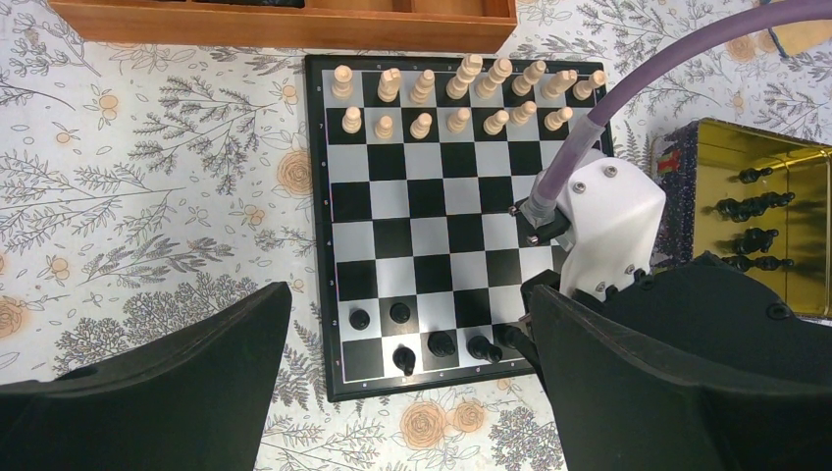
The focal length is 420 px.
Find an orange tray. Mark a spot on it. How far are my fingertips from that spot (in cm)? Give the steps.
Where the fingertips would meet: at (411, 293), depth ≈ 14.9 cm
Orange tray: at (286, 24), depth ≈ 32.6 cm
Forward = object depth - fingertip depth = 32.6 - 14.9 = 17.7 cm
Right of the fingertips ≈ -10.1 cm
Down from the fingertips ≈ -18.7 cm
Total distance = sqrt(forward^2 + right^2 + down^2) = sqrt(17.7^2 + (-10.1)^2 + (-18.7)^2) = 27.7 cm
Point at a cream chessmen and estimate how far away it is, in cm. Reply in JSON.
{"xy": [464, 76], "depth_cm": 33.4}
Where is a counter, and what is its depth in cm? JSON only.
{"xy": [178, 196], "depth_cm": 33.3}
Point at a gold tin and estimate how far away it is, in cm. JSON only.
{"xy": [786, 158], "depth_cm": 43.5}
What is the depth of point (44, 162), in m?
0.32
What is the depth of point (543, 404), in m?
0.38
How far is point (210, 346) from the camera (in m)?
0.09
